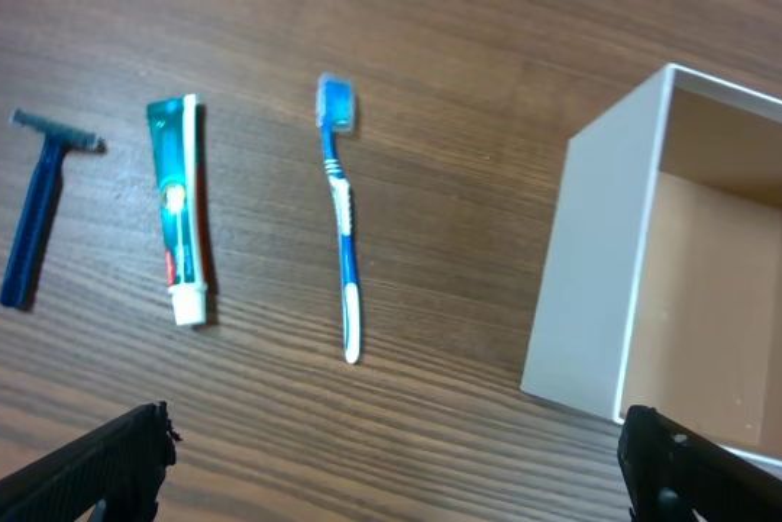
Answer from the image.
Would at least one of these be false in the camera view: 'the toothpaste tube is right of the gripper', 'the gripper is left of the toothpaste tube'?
Yes.
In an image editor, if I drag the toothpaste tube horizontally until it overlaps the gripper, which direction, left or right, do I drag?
Right.
